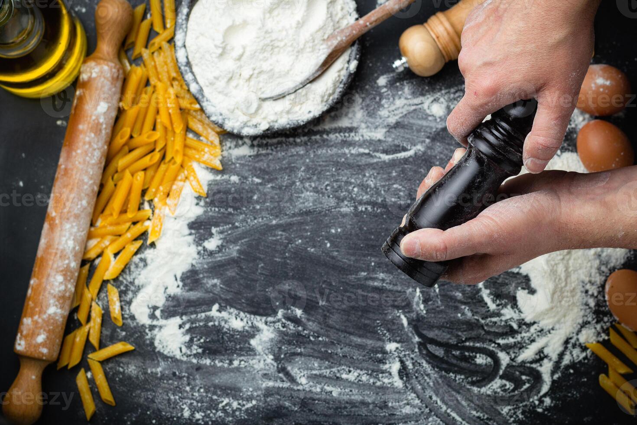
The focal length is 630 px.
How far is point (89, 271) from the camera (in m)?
0.615
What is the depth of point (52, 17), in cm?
57.4
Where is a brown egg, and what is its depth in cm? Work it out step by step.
Location: (604, 91)
Edge pixels: (582, 110), (623, 73)
Size in the image = √((623 - 582)² + (110 - 73)²) = 55 px
Actual size ≈ 5.2 cm
Depth = focal length × actual size / size in the image = 630 × 5.2 / 55 = 59.6 cm
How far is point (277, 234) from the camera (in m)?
0.610
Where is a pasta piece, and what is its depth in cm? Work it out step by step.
Location: (85, 393)
Edge pixels: (80, 370), (90, 420)
Size in the image = √((90 - 80)² + (420 - 370)²) = 51 px
Actual size ≈ 4.9 cm
Depth = focal length × actual size / size in the image = 630 × 4.9 / 51 = 60.5 cm
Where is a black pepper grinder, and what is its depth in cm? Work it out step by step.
Location: (466, 184)
Edge pixels: (400, 269), (534, 99)
Size in the image = √((534 - 400)² + (269 - 99)²) = 216 px
Actual size ≈ 15.1 cm
Depth = focal length × actual size / size in the image = 630 × 15.1 / 216 = 44.0 cm
